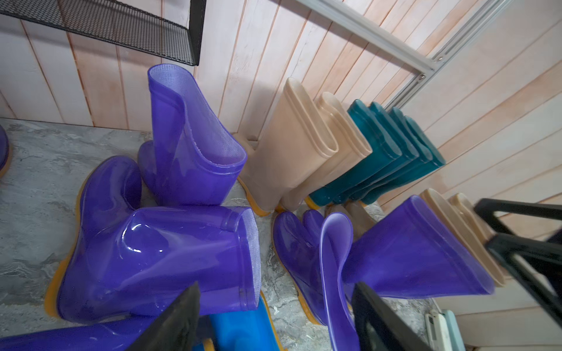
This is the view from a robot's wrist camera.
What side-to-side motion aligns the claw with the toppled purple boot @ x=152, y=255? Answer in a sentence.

The arm's lateral step to align the jaws with the toppled purple boot @ x=152, y=255 is 5.8 inches left.

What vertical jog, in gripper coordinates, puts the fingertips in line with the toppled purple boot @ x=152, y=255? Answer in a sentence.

The gripper's vertical error to the toppled purple boot @ x=152, y=255, expressed in its own frame, is 3.7 inches down.

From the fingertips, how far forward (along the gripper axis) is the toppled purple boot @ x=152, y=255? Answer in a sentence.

The along-axis distance from the fingertips to the toppled purple boot @ x=152, y=255 works out to 4.3 inches.

